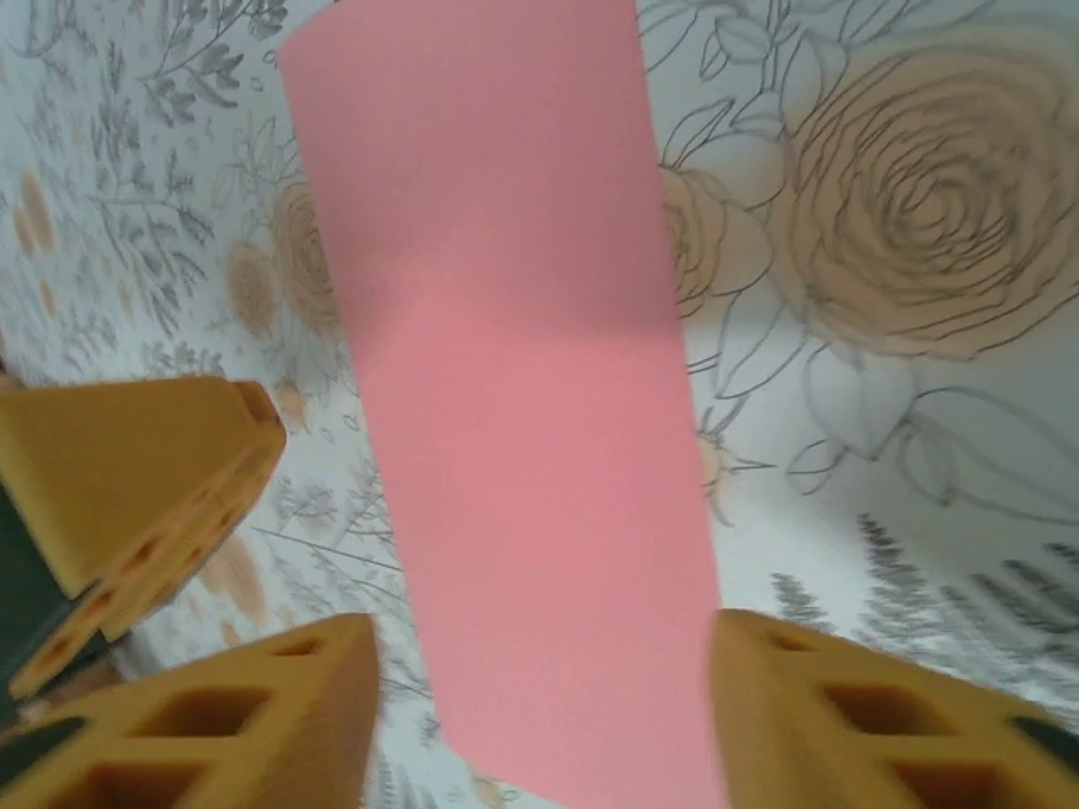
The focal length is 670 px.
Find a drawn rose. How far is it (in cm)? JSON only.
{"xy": [923, 218], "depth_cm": 8.4}
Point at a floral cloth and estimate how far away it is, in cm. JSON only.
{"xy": [867, 155], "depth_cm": 8.7}
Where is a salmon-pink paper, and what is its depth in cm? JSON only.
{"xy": [477, 147], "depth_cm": 13.0}
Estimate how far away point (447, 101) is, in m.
0.13
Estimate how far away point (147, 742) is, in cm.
6.0
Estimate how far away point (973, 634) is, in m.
0.09
